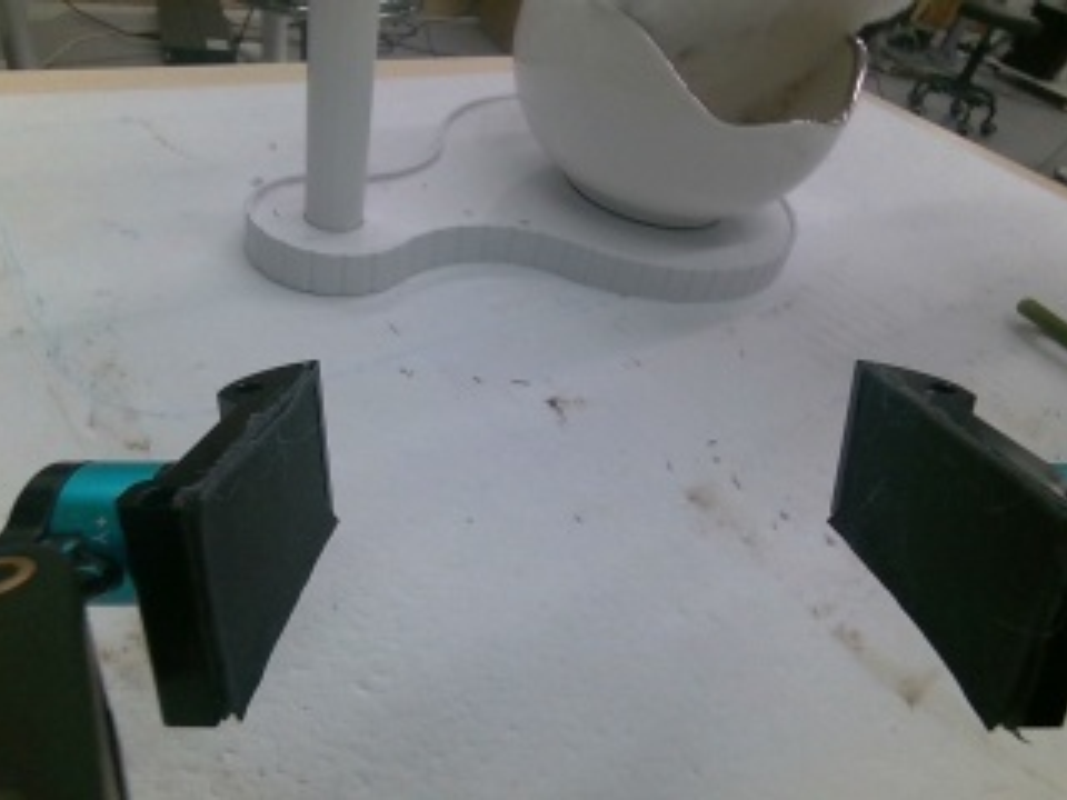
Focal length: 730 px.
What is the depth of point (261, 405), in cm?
8.9
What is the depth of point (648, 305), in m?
0.281
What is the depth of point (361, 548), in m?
0.172
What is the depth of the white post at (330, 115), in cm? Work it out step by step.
Actual size ≈ 1.8 cm
Edge pixels: (309, 115), (369, 116)
Size in pixels = √((369 - 309)² + (116 - 115)²) = 60 px
Distance = focal length × actual size / size in pixels = 730 × 1.8 / 60 = 21.9 cm
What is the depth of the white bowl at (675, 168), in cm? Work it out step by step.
Actual size ≈ 11.8 cm
Edge pixels: (517, 95), (830, 142)
Size in pixels = √((830 - 517)² + (142 - 95)²) = 317 px
Distance = focal length × actual size / size in pixels = 730 × 11.8 / 317 = 27.2 cm
